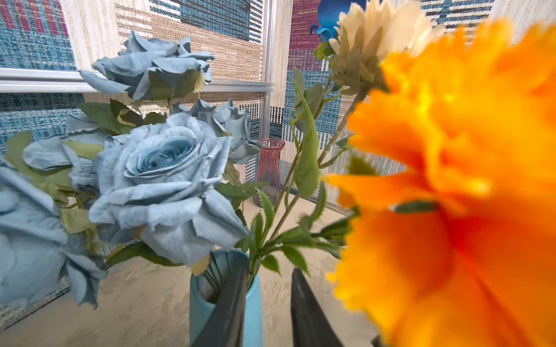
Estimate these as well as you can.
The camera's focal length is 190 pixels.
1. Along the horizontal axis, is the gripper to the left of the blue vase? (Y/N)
N
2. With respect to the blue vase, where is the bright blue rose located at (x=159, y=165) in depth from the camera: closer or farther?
closer
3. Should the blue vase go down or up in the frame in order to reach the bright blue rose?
up
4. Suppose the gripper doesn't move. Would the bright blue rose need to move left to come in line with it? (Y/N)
N
